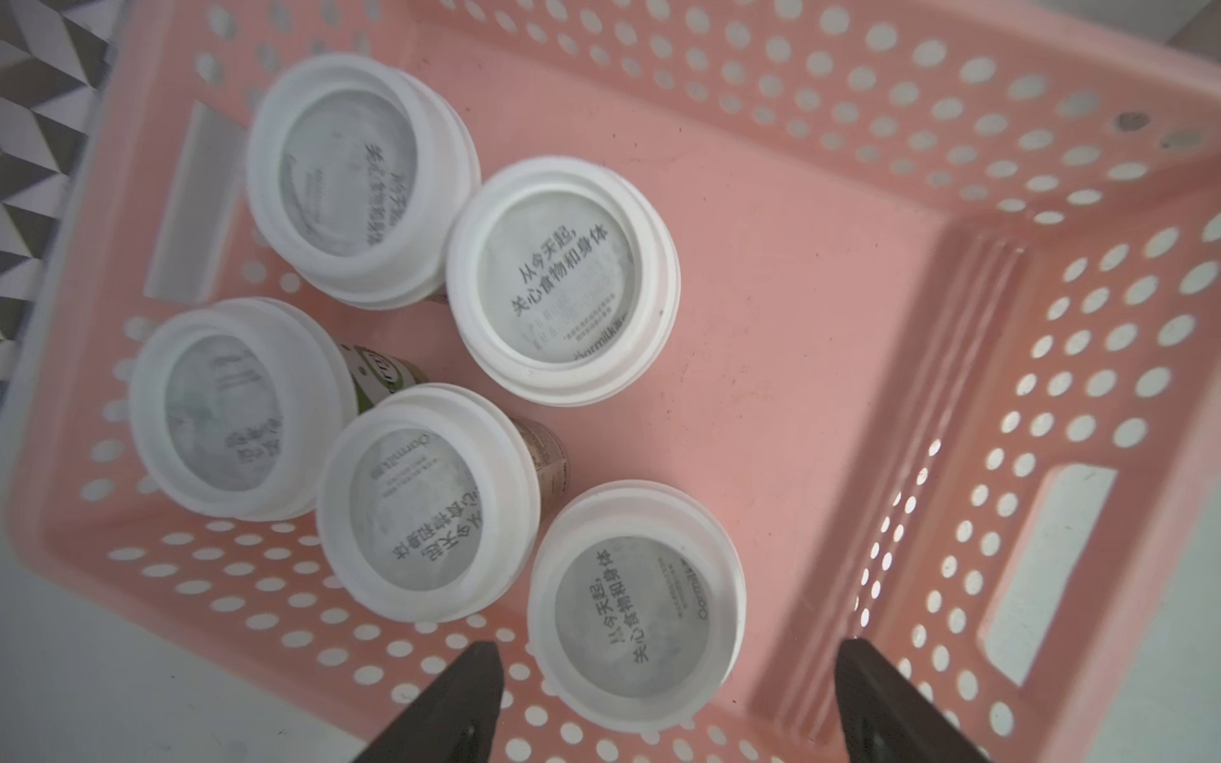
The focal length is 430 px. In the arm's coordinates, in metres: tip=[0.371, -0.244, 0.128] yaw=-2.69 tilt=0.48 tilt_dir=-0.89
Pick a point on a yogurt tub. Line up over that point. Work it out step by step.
Yogurt tub: at (638, 584)
Where the gripper would land: (658, 573)
Offset right in the image ≈ -0.007 m
Offset up in the image ≈ -0.003 m
Image right, in the arm's axes = (cos(yaw), sin(yaw)) = (cos(-2.69), sin(-2.69)) = (-0.900, -0.436)
Image up, in the arm's axes = (-sin(yaw), cos(yaw)) = (0.436, -0.900)
Move = offset right × image right + offset up × image up = -0.007 × (-0.900, -0.436) + (-0.003) × (0.436, -0.900) = (0.005, 0.006) m
Goal = tip + move = (0.371, -0.244) + (0.005, 0.006) = (0.376, -0.238) m
Length of the move = √(0.005² + 0.006²) = 0.008 m
Lined up to begin with (within 0.02 m)? 0.008 < 0.02, so yes
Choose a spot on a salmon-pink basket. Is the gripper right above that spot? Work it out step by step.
Salmon-pink basket: at (930, 181)
Where the gripper would land: (658, 573)
Offset right in the image ≈ 0.106 m
Offset up in the image ≈ 0.136 m
Image right, in the arm's axes = (cos(yaw), sin(yaw)) = (cos(-2.69), sin(-2.69)) = (-0.900, -0.436)
Image up, in the arm's axes = (-sin(yaw), cos(yaw)) = (0.436, -0.900)
Move = offset right × image right + offset up × image up = 0.106 × (-0.900, -0.436) + 0.136 × (0.436, -0.900) = (-0.036, -0.169) m
Goal = tip + move = (0.371, -0.244) + (-0.036, -0.169) = (0.335, -0.413) m
Length of the move = √((-0.036)² + (-0.169)²) = 0.173 m
Lined up (within 0.02 m)? 0.173 ≥ 0.02, so no
